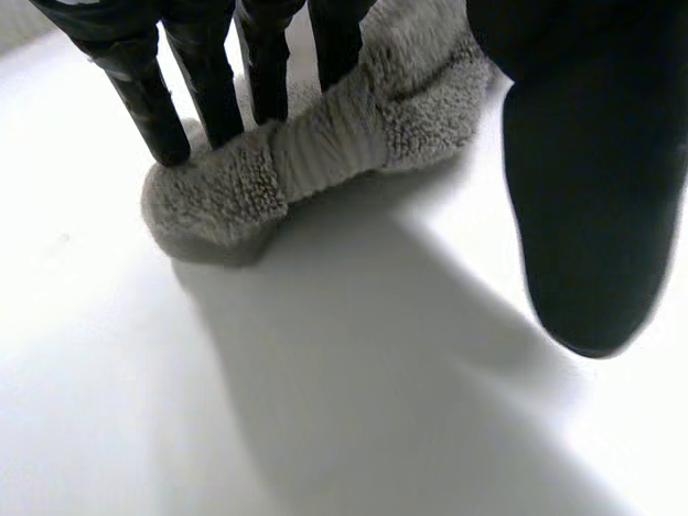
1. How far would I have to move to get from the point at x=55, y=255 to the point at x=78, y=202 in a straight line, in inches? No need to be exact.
Approximately 2 in.
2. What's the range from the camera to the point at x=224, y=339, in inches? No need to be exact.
The point at x=224, y=339 sits about 11 in away.
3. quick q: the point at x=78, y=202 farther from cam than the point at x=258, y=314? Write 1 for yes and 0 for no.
1
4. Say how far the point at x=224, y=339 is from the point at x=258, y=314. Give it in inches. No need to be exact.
Best guess: 1 in.
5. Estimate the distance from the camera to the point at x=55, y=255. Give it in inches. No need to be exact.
That's 14 in.
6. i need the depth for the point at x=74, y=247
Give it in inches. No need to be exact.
Estimated at 14 in.
